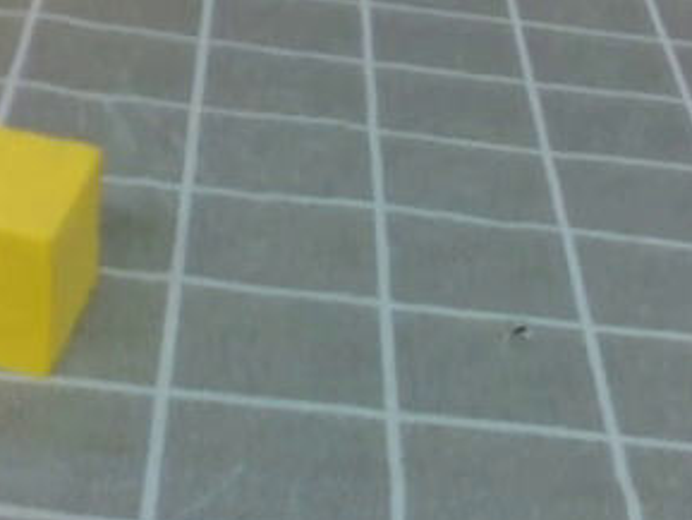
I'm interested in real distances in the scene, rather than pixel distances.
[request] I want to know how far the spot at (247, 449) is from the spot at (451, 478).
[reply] approximately 42 millimetres
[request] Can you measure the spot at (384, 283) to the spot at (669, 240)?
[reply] approximately 83 millimetres
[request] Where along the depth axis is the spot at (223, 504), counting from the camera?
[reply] approximately 276 millimetres
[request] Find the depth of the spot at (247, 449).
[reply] approximately 290 millimetres
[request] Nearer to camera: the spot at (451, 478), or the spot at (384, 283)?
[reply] the spot at (451, 478)
